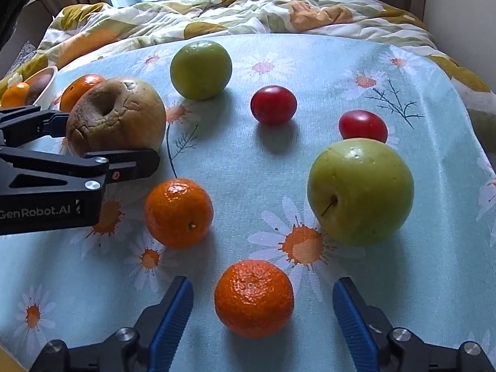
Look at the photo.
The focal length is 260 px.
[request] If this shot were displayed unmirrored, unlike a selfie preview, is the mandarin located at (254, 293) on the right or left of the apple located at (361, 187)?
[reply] left
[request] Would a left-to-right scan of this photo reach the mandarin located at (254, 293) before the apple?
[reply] yes
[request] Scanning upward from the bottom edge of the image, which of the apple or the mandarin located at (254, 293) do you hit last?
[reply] the apple
